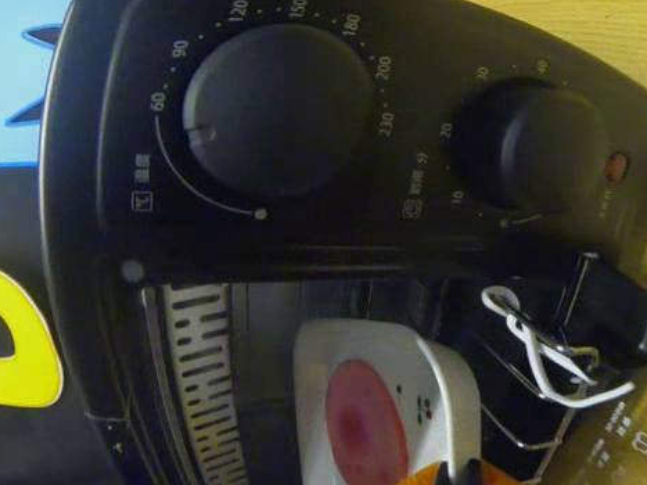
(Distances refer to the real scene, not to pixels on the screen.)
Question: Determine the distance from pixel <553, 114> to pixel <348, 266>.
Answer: approximately 6.4 centimetres

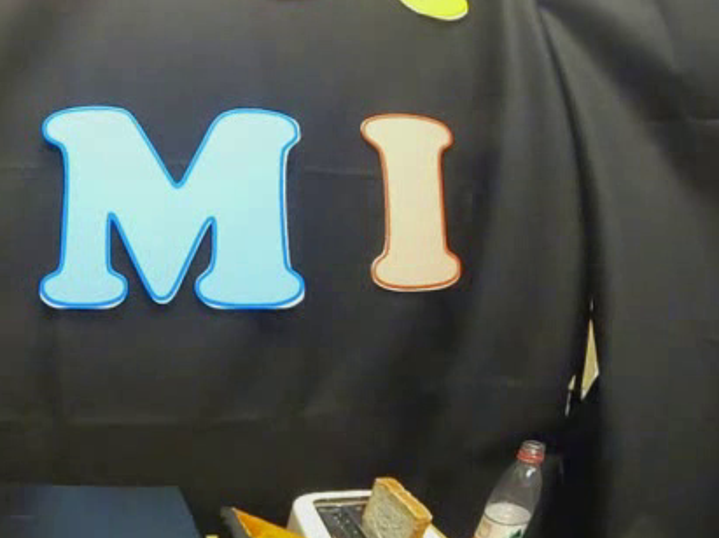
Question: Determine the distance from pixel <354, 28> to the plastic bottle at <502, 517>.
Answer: approximately 80.1 centimetres

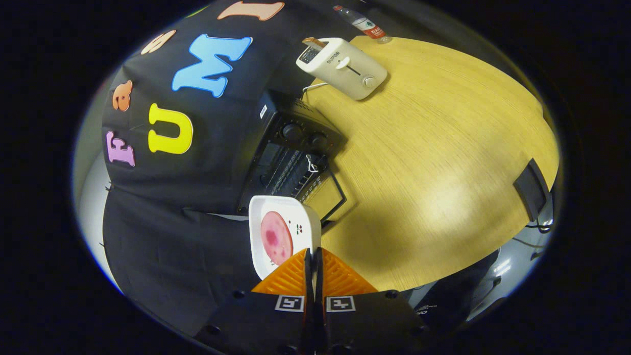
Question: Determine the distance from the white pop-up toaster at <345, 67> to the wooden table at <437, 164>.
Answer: approximately 26.8 centimetres

